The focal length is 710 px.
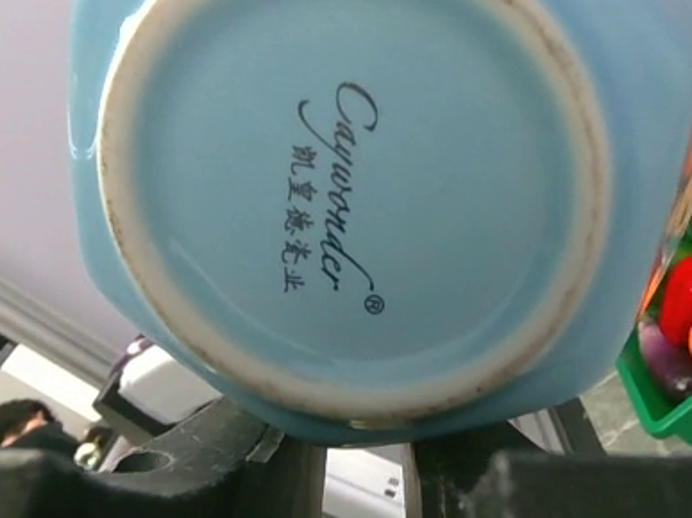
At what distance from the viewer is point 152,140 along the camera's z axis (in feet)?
0.24

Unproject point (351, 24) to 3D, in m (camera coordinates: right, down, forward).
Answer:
(0.001, -0.023, 0.067)

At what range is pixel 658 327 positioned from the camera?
685 mm

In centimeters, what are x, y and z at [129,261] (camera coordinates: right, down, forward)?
(-2.3, 0.0, 7.8)

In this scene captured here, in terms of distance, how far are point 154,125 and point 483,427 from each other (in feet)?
0.17

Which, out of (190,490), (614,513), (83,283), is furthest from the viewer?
(83,283)

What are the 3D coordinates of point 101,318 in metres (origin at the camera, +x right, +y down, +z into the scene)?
(-0.299, 0.073, 0.882)

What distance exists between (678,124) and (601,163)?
0.01 metres

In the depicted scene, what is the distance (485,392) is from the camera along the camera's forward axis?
0.08 metres

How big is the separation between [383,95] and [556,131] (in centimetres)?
1.7

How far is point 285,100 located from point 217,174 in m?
0.01

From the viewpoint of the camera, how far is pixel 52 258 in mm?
854

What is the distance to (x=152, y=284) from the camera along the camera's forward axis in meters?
0.08

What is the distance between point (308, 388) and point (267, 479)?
11 mm

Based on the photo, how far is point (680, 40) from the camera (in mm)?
73

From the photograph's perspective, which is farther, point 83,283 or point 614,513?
point 83,283

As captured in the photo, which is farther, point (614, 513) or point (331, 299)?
point (331, 299)

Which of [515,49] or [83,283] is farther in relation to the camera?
[83,283]

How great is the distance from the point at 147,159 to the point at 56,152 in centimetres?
79.5

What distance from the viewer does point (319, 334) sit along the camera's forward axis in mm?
79

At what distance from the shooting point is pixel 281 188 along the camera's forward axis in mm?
74

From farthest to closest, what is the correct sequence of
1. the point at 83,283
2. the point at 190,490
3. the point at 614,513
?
the point at 83,283 > the point at 190,490 > the point at 614,513

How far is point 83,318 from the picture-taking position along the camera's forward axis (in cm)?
88.3
